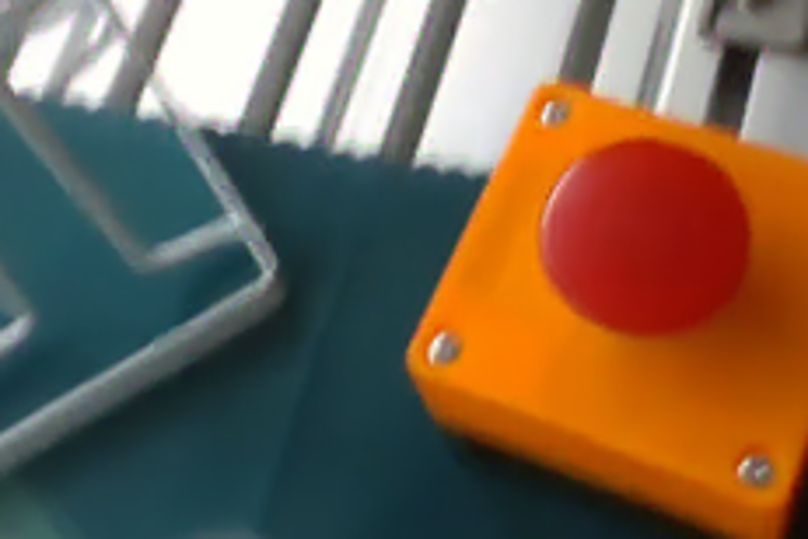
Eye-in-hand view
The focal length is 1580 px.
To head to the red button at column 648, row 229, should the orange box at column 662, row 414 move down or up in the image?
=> up
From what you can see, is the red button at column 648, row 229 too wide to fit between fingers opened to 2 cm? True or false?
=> true
